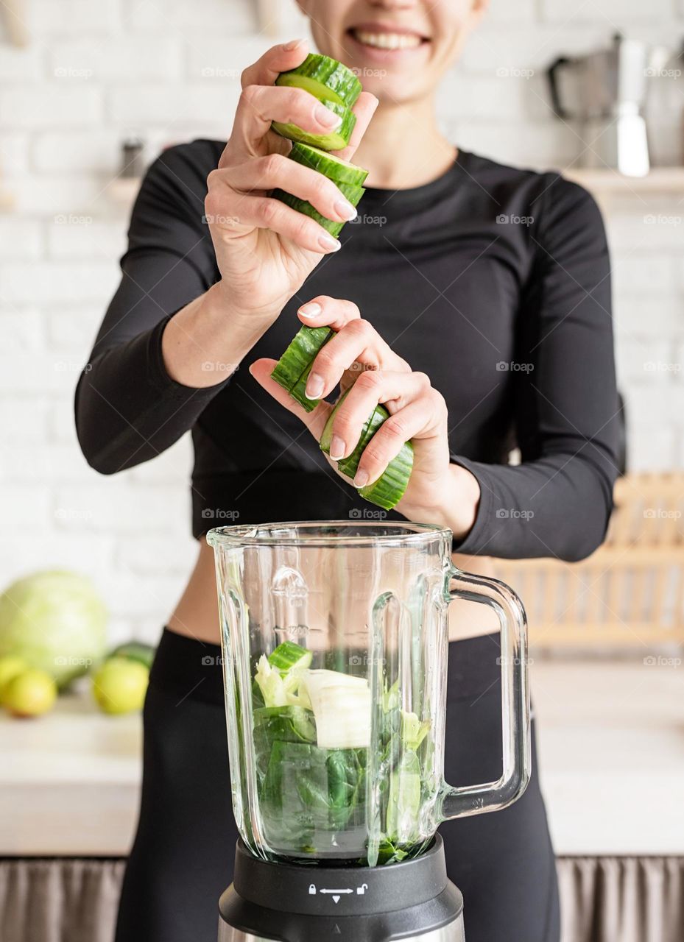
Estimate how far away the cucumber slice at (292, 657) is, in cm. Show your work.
Endpoints: (267, 657), (312, 657)
Physical size ≈ 2.0 cm
Size in the image = 312 − 267 = 45 px
Focal length ≈ 1020 px
Depth = focal length × physical size ÷ size in the image = 1020 × 2.0 ÷ 45 = 45.3 cm
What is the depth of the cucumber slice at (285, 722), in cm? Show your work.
Endpoints: (253, 718), (315, 726)
Physical size ≈ 2.8 cm
Size in the image = √((315 − 253)² + (726 − 718)²) = 63 px
Depth = focal length × physical size ÷ size in the image = 1020 × 2.8 ÷ 63 = 45.3 cm
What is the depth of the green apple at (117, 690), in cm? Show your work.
Endpoints: (120, 657), (120, 716)
Physical size ≈ 7.7 cm
Size in the image = 716 − 657 = 59 px
Depth = focal length × physical size ÷ size in the image = 1020 × 7.7 ÷ 59 = 133.1 cm
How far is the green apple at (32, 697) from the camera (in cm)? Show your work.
Endpoints: (0, 697), (56, 697)
Physical size ≈ 7.3 cm
Size in the image = 56 − 0 = 56 px
Depth = focal length × physical size ÷ size in the image = 1020 × 7.3 ÷ 56 = 133.0 cm
